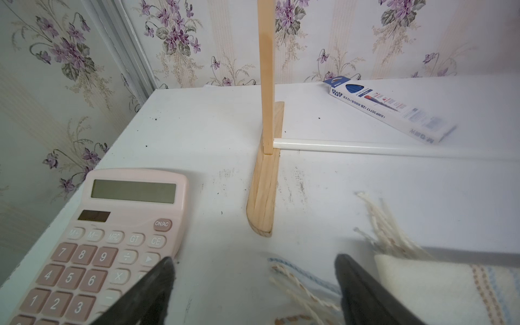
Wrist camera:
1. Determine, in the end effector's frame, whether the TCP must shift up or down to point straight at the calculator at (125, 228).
down
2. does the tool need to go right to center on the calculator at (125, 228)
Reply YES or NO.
NO
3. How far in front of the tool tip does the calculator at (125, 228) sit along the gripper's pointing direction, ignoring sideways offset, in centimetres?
6.8 cm
